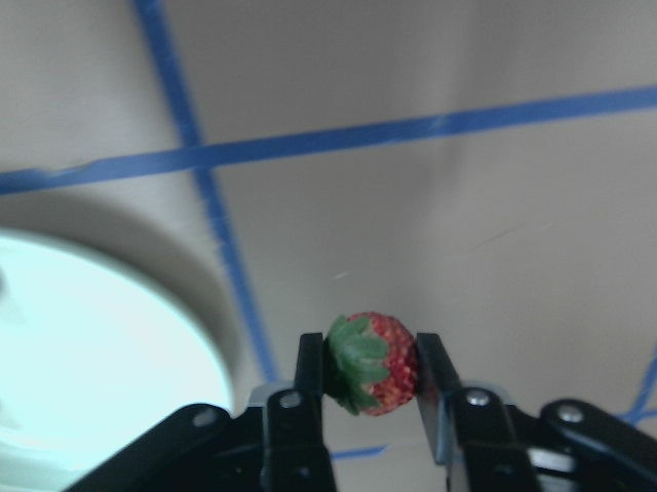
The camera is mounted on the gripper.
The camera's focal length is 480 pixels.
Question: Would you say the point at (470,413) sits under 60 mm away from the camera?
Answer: No.

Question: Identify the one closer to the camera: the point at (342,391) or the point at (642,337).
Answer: The point at (342,391).

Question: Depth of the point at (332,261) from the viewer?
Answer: 230 mm.

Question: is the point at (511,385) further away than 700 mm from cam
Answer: No.

